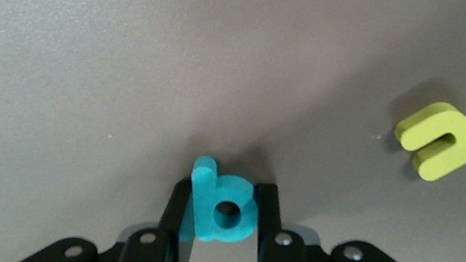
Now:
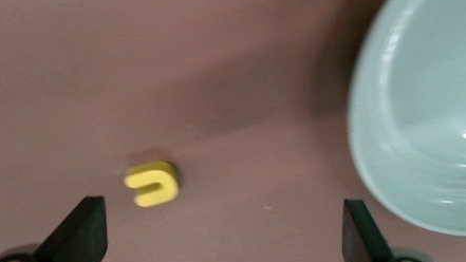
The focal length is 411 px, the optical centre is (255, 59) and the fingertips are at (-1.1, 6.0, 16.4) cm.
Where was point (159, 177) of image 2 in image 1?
[447, 123]
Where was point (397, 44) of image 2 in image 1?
out of view
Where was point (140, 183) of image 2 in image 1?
[421, 141]
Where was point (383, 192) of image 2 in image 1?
out of view
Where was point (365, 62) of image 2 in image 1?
out of view
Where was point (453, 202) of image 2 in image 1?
out of view
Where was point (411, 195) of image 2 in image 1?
out of view
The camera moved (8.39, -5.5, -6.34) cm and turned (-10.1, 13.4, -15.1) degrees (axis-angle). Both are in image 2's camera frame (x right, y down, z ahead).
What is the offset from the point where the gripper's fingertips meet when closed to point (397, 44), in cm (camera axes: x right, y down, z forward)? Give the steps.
In image 1: out of view, so can't triangulate
Depth by eye ≈ 19.7 cm
Right of the camera = (x - centre x) × depth / focal length = (397 - 255) × 19.7 / 411 = 6.8 cm
Down from the camera = (y - centre y) × depth / focal length = (44 - 59) × 19.7 / 411 = -0.7 cm
Offset = (right, down, depth) - fingertips = (6.8, -0.7, 19.7) - (-1.1, 6.0, 16.4) = (7.9, -6.7, 3.3) cm
Would closing now pinch that exact spot? no
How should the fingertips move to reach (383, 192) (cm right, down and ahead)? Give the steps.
In image 1: out of view, so can't triangulate
Depth by eye ≈ 21.4 cm
Right of the camera = (x - centre x) × depth / focal length = (383 - 255) × 21.4 / 411 = 6.7 cm
Down from the camera = (y - centre y) × depth / focal length = (192 - 59) × 21.4 / 411 = 6.9 cm
Offset = (right, down, depth) - fingertips = (6.7, 6.9, 21.4) - (-1.1, 6.0, 16.4) = (7.8, 0.9, 5.0) cm
Would closing now pinch that exact spot? no
